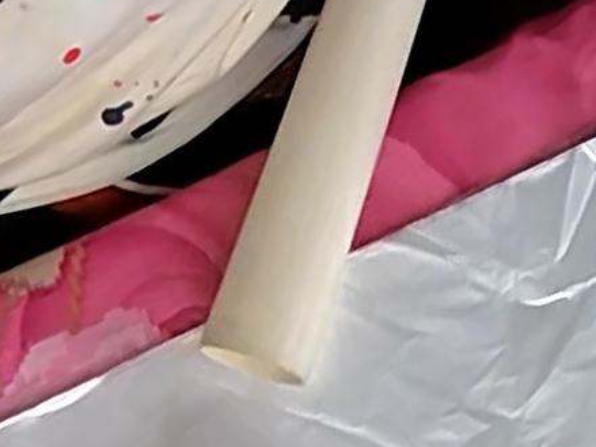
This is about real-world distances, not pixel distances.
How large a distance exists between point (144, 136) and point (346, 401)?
142mm

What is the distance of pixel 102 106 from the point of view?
0.342 m

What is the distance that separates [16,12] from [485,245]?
0.189m

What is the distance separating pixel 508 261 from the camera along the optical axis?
1.130 ft

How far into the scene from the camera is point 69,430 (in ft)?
1.128

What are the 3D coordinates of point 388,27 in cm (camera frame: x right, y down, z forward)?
(3.6, -7.7, 35.1)

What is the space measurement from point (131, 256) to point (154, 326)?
30 mm

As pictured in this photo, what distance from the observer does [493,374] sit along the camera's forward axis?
33.5 cm

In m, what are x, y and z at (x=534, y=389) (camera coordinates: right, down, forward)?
(0.087, 0.060, 0.333)

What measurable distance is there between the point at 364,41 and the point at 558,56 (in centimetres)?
8.6

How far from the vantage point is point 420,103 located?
1.221 feet

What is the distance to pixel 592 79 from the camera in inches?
14.24

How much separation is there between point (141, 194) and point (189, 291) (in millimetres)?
63

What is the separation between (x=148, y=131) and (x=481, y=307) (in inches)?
6.19

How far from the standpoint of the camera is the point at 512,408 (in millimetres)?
332

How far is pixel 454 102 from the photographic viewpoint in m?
0.369

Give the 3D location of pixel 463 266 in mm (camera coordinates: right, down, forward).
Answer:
(64, 16, 345)

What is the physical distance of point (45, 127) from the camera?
1.144 feet
